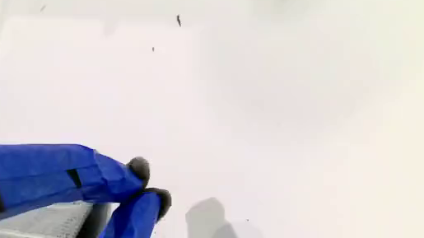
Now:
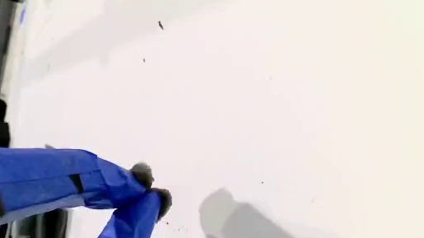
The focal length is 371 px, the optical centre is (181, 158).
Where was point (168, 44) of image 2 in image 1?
[183, 42]
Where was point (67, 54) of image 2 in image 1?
[67, 4]
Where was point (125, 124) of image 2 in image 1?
[122, 106]
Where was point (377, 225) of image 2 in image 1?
out of view
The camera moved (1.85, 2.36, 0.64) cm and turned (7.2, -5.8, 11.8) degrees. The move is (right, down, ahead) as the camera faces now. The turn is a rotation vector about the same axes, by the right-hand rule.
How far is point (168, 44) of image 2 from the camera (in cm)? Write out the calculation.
Same point in image 1: (183, 42)
Lens distortion: small
Without the rotation = (183, 42) rotated by (-7.2, 5.8, -11.8) degrees = (201, 89)
Parallax in y = 89 - 44 = 45 px
Pixels from centre = 89 - 158 = -69 px
Depth = (focal length * move down - pixels from centre * move ahead) / parallax = (371 * 2.36 - (-69) * 0.64) / 45 = (875.56 - (-44.16)) / 45 = 919.72 / 45 = 20.4 cm
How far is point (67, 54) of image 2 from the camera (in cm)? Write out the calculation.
Same point in image 1: (67, 4)
Lens distortion: small
Without the rotation = (67, 4) rotated by (-7.2, 5.8, -11.8) degrees = (88, 80)
Parallax in y = 80 - 54 = 26 px
Pixels from centre = 80 - 158 = -78 px
Depth = (focal length * move down - pixels from centre * move ahead) / parallax = (371 * 2.36 - (-78) * 0.64) / 26 = (875.56 - (-49.92)) / 26 = 925.48 / 26 = 35.6 cm
